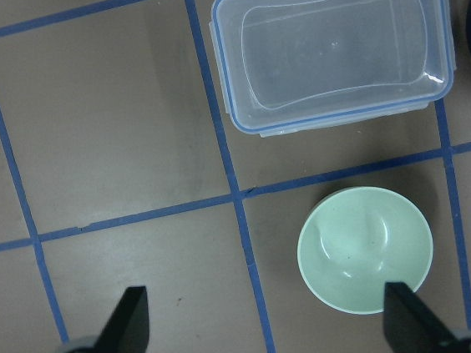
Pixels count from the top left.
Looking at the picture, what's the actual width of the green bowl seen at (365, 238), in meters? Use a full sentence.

From the image, the width of the green bowl seen at (365, 238) is estimated at 0.135 m.

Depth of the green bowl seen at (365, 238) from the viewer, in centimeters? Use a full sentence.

Seen from the camera, the green bowl seen at (365, 238) lies at a depth of 44.3 cm.

